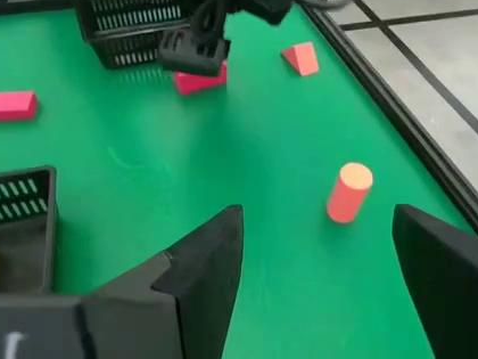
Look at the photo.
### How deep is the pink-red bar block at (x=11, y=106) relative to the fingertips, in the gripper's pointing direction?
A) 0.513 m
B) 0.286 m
B) 0.286 m

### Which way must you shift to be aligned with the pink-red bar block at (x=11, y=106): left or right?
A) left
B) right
A) left

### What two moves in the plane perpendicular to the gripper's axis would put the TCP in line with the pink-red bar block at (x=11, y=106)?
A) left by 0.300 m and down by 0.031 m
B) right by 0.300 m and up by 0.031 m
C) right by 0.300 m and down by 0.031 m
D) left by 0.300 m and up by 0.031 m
A) left by 0.300 m and down by 0.031 m

